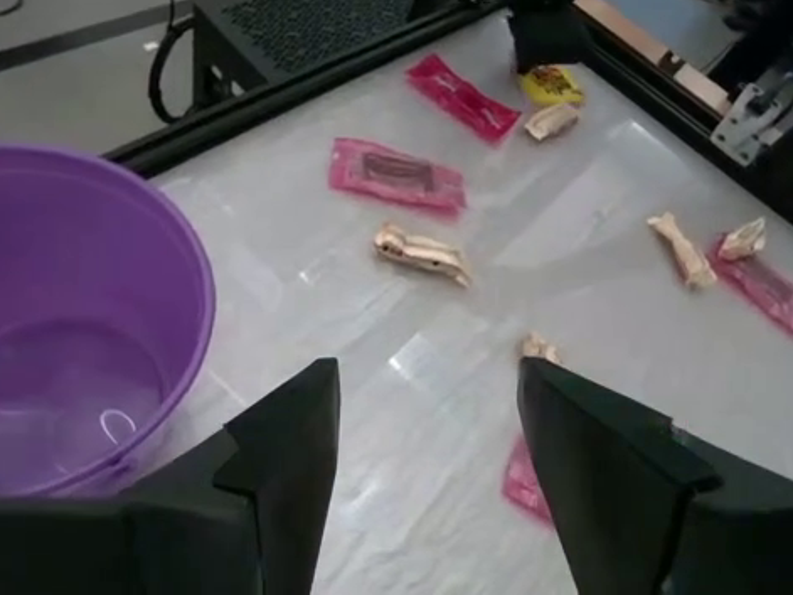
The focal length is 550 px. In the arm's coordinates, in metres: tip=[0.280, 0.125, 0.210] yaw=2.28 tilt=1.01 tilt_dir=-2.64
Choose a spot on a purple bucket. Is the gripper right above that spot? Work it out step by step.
Purple bucket: at (26, 289)
Where the gripper would land: (269, 569)
Error right in the picture ≈ -0.142 m
Error up in the picture ≈ 0.113 m
Picture right, in the arm's axes = (cos(yaw), sin(yaw)) = (cos(2.28), sin(2.28)) = (-0.651, 0.759)
Picture up, in the arm's axes = (-sin(yaw), cos(yaw)) = (-0.759, -0.651)
Move = error right * picture right + error up * picture up = -0.142 * (-0.651, 0.759) + 0.113 * (-0.759, -0.651) = (0.007, -0.181) m
Target = tip + move = (0.280, 0.125) + (0.007, -0.181) = (0.287, -0.056) m
Distance to move = sqrt(0.007^2 + (-0.181)^2) = 0.181 m
Lined up (within 0.02 m)? 0.181 >= 0.02, so no
